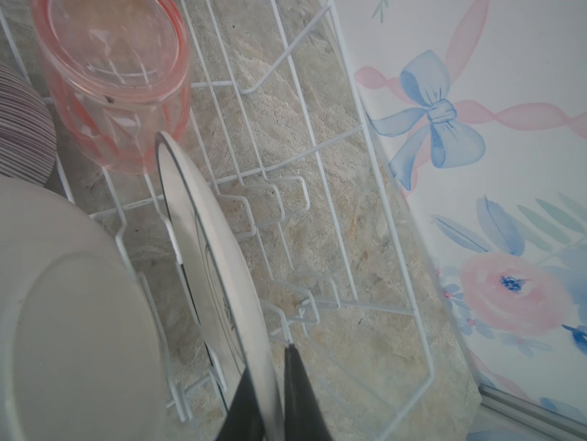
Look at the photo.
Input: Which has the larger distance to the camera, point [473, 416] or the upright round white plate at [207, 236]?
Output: Point [473, 416]
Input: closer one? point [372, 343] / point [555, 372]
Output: Point [372, 343]
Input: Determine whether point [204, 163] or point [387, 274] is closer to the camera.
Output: Point [204, 163]
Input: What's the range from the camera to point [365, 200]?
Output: 13.8 in
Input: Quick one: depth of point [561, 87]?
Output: 10.1 in
